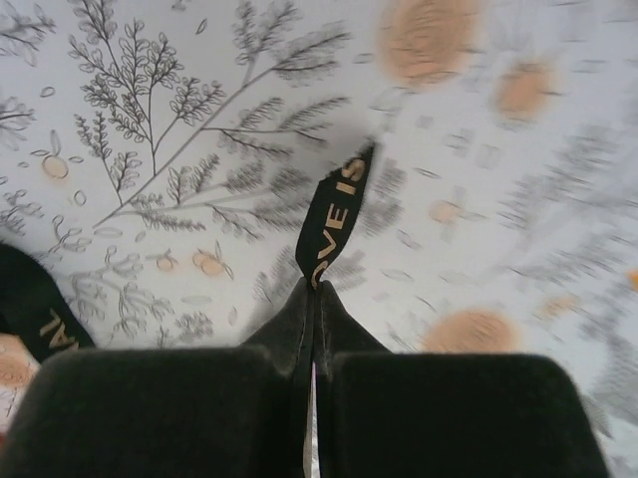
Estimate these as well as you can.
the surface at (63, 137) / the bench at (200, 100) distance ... 5 cm.
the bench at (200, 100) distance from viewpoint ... 13 cm.
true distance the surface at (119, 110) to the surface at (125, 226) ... 5 cm.
